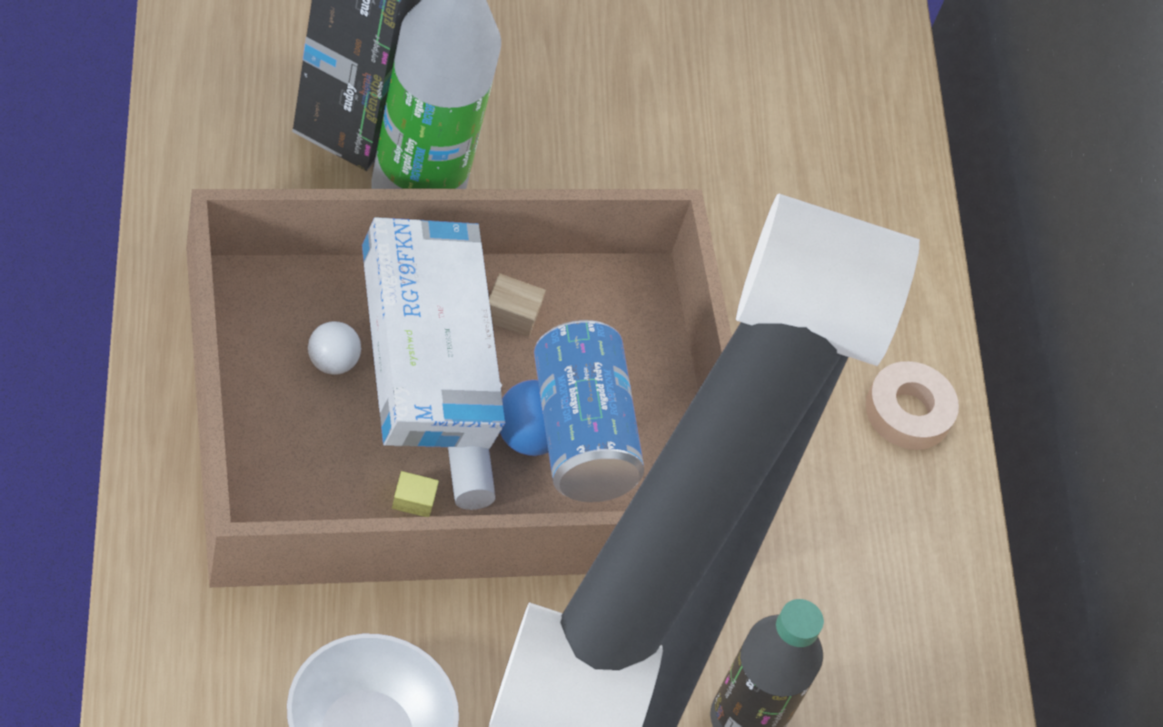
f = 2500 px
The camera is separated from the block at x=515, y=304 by 6 feet.
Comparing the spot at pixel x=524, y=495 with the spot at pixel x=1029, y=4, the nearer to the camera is the spot at pixel x=524, y=495.
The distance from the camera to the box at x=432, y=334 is 6 feet.
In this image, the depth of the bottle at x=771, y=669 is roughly 6 feet.
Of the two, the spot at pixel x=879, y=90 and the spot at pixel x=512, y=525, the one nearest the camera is the spot at pixel x=512, y=525.
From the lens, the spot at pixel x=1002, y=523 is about 6 feet away.
